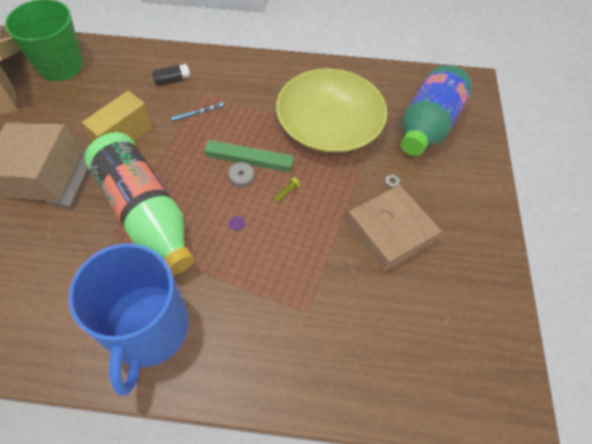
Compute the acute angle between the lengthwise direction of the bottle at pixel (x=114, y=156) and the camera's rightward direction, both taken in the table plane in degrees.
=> around 54°
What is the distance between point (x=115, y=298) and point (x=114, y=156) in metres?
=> around 0.162 m
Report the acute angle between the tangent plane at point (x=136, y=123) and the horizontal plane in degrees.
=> around 90°
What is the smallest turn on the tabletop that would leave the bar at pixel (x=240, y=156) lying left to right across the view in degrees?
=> around 11°
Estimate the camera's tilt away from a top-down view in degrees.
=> around 31°
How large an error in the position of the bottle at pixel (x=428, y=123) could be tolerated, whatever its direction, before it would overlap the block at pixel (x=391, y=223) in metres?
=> around 0.060 m
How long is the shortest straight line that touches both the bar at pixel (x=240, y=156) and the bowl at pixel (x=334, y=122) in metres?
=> around 0.018 m
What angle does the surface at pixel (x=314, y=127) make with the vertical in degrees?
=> around 90°
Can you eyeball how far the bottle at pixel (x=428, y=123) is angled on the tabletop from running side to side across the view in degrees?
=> around 60°
